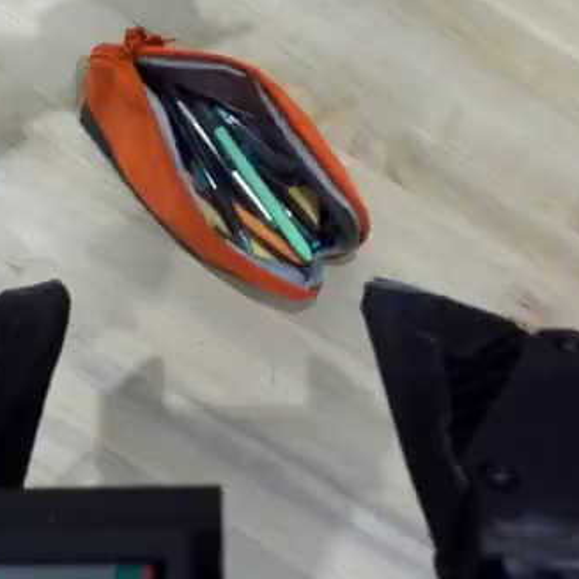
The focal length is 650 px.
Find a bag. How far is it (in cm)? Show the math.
Pixel: (213, 146)
Edges: (109, 44), (324, 259)
Span in the image = √((324 - 109)² + (259 - 44)²) = 304 px
True span ≈ 20.5 cm
Depth = focal length × true span / span in the image = 650 × 20.5 / 304 = 43.8 cm
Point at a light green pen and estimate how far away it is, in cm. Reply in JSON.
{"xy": [245, 169], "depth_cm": 45.3}
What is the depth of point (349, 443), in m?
0.47
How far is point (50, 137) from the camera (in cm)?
48.8
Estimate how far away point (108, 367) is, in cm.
46.2
